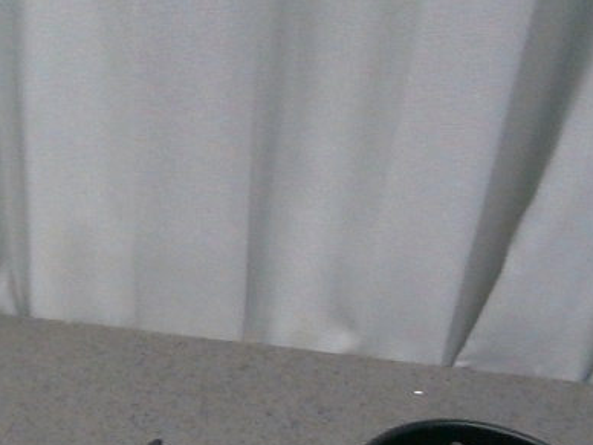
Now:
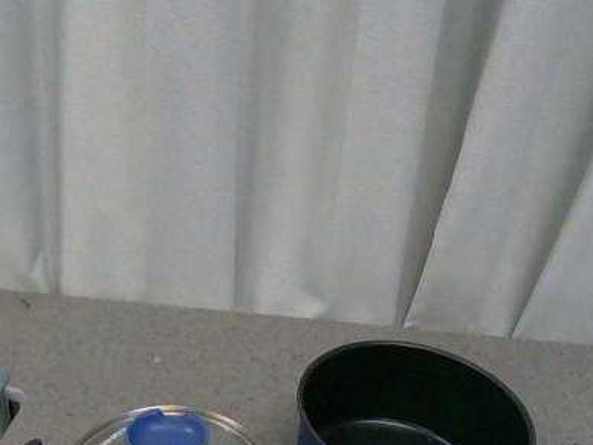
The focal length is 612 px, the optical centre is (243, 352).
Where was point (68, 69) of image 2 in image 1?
[28, 32]
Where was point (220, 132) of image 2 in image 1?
[231, 121]
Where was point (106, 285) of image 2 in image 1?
[85, 307]
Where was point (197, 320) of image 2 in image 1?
[198, 356]
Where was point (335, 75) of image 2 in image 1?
[388, 47]
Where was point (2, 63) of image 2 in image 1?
out of view
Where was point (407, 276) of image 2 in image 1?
[463, 306]
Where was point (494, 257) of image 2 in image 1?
[579, 288]
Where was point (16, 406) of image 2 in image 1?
out of view
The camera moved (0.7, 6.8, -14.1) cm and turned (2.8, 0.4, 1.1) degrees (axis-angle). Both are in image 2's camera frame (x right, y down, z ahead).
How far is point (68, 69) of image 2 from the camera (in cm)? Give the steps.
Match in image 1: (28, 32)
Lens distortion: small
Corrected for the turn = (28, 32) rotated by (-2.8, -0.4, -1.1) degrees = (23, 73)
Disparity in x = 23 − 68 = -45 px
Pixels from centre = 23 − 243 = -220 px
Depth = (focal length × move right − pixels from centre × move ahead) ÷ disparity = (612 × 0.7 − (-220) × (-14.1)) ÷ (-45) = (428.4 − 3102) ÷ (-45) = -2673.6 ÷ (-45) = 59.4 cm
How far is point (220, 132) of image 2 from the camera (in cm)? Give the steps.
Match in image 1: (231, 121)
Lens distortion: small
Corrected for the turn = (231, 121) rotated by (-2.8, -0.4, -1.1) degrees = (223, 155)
Disparity in y = 155 − 132 = 23 px
Pixels from centre = 155 − 352 = -197 px
Depth = (focal length × move down − pixels from centre × move ahead) ÷ disparity = (612 × 6.8 − (-197) × (-14.1)) ÷ 23 = (4161.6 − 2777.7) ÷ 23 = 1383.9 ÷ 23 = 60.2 cm
